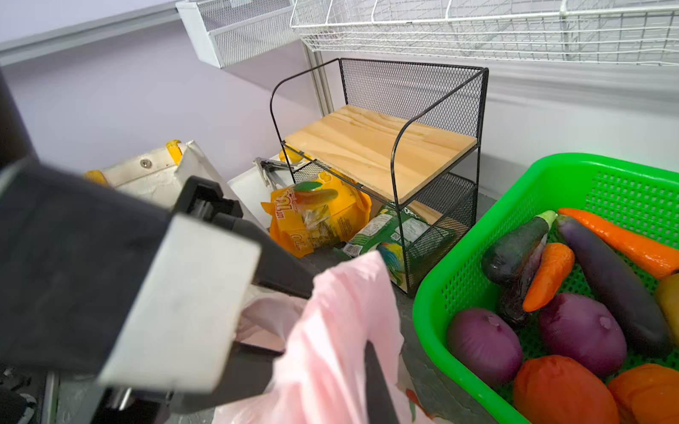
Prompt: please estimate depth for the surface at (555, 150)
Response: 17in.

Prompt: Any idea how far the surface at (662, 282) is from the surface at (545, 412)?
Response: 9in.

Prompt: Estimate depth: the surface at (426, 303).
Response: 12in.

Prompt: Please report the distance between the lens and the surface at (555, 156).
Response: 16in.

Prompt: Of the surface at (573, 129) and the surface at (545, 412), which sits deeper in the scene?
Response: The surface at (573, 129).

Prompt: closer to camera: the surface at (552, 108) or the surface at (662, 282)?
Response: The surface at (662, 282).

